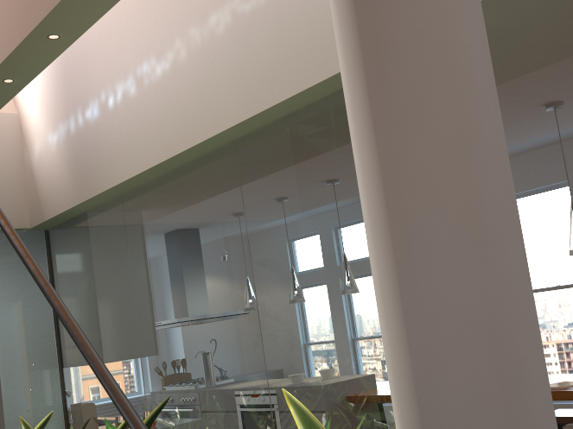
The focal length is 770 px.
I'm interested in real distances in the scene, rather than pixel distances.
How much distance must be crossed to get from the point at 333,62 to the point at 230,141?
0.92 meters

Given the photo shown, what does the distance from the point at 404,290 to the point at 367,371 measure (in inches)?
60.4

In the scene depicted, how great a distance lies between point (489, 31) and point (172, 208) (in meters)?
2.06

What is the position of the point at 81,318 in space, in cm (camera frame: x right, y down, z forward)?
(-135, 68, 506)

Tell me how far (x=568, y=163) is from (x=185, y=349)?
476cm

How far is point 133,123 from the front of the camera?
4121mm

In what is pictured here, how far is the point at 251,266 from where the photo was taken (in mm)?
3570

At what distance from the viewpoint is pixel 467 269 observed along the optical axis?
58.5 inches

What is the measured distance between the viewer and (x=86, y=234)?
195 inches

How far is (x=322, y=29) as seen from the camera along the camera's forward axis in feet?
9.62

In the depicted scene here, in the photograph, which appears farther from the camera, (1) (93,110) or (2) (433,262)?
(1) (93,110)

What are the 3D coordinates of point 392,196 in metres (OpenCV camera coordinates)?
(0.22, -0.04, 1.55)

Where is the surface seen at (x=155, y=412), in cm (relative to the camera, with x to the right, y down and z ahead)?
(-66, 100, 385)

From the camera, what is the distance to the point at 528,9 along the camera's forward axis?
2.50 meters

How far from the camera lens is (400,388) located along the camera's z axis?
1.55 meters

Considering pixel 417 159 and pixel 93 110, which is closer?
pixel 417 159

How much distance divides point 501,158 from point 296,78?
160cm

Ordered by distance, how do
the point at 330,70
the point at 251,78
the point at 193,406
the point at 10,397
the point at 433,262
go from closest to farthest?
the point at 433,262 < the point at 330,70 < the point at 251,78 < the point at 193,406 < the point at 10,397

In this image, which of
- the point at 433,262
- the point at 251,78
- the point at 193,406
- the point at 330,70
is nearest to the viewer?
the point at 433,262

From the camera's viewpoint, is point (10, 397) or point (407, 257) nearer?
point (407, 257)

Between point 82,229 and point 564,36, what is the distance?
3.30m

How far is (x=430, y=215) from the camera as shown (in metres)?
1.51

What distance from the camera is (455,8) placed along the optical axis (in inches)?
62.0
